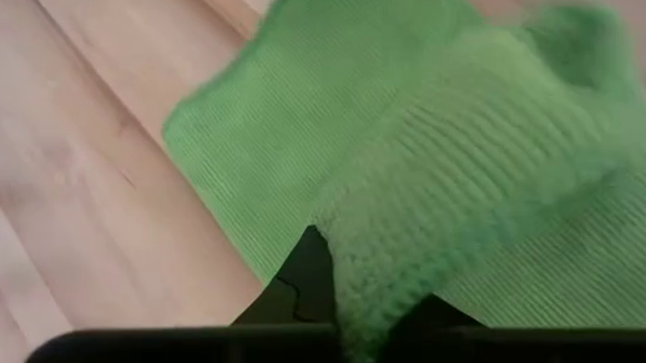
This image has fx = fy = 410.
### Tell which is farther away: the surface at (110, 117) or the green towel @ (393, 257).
Farther: the surface at (110, 117)

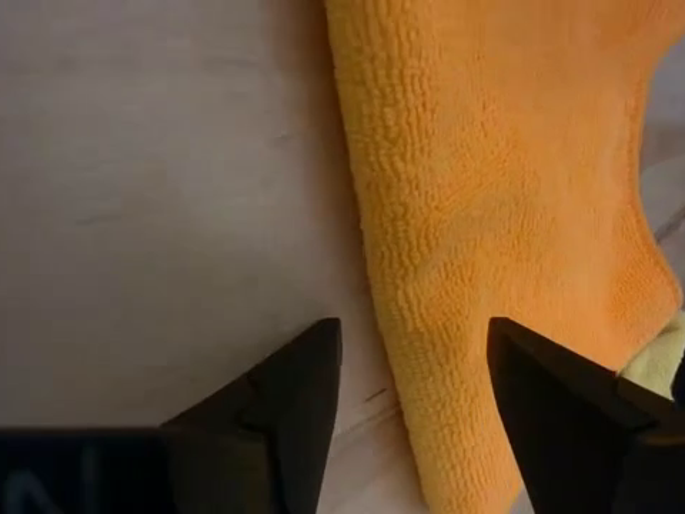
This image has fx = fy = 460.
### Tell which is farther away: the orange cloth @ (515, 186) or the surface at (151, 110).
Farther: the orange cloth @ (515, 186)

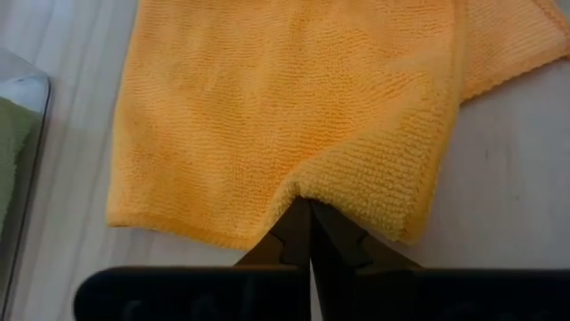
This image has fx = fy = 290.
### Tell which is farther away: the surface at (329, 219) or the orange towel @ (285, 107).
Farther: the orange towel @ (285, 107)

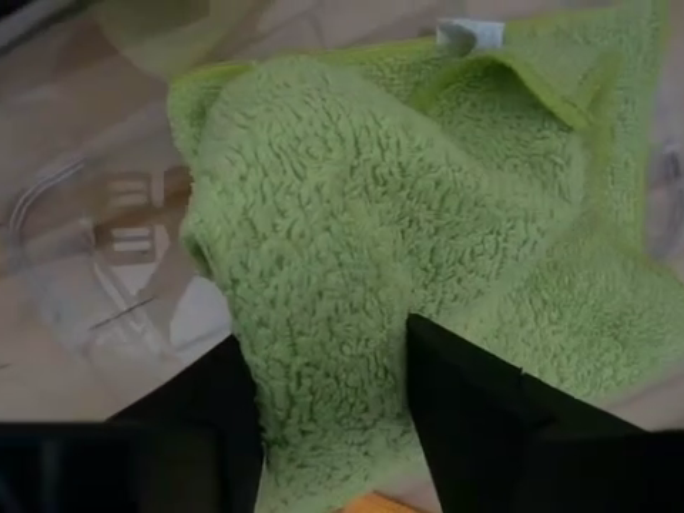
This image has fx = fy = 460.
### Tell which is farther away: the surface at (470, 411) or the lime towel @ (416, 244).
Farther: the lime towel @ (416, 244)

